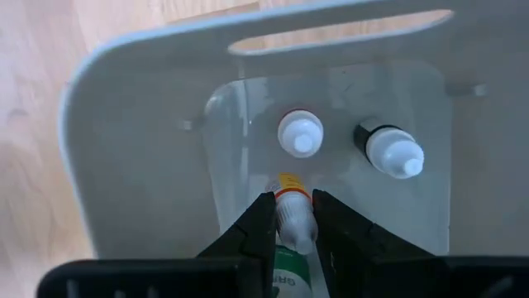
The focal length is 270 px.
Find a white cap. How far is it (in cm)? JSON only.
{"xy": [395, 154], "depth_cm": 10.2}
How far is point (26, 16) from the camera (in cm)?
13.4
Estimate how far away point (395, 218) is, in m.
0.140
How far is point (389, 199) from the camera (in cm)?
13.7
